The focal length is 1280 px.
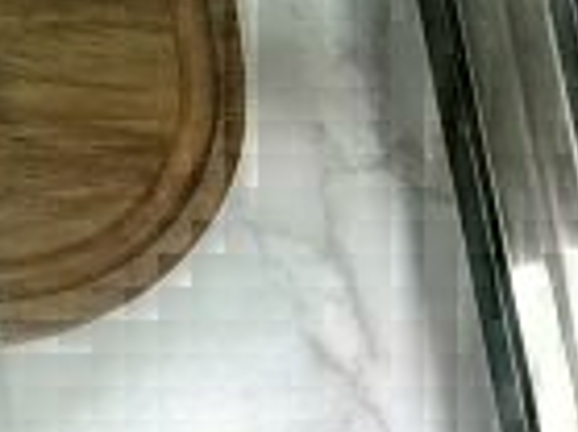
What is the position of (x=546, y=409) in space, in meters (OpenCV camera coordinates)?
(0.059, 0.045, 0.291)

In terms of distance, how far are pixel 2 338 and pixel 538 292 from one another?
0.389 ft

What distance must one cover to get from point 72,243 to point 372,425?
0.089 m

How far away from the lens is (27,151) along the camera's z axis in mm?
267

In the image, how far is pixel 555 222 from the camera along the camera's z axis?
0.296 metres

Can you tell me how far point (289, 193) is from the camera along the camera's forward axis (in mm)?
309

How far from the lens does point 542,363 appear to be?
29.2 centimetres

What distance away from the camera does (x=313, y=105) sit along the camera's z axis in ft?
1.039

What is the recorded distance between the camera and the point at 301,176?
312 millimetres

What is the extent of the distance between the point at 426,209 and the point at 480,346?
0.126 ft

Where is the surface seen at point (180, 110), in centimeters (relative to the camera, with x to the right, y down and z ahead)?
(-2.3, -2.3, 28.4)

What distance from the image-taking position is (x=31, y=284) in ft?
0.870

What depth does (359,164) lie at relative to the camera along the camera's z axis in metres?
0.320

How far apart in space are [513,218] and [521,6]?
0.050 m

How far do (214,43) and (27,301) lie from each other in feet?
0.231

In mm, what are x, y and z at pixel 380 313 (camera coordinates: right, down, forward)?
(23, 24, 317)

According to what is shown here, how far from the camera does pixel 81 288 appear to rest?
0.268 metres

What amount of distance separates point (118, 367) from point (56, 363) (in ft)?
0.044
